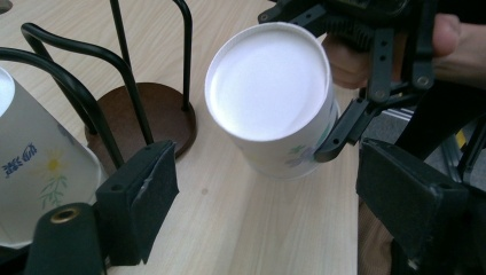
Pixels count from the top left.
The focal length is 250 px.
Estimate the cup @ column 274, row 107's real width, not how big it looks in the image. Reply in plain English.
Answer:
Measured across, the cup @ column 274, row 107 comes to 4.9 cm.
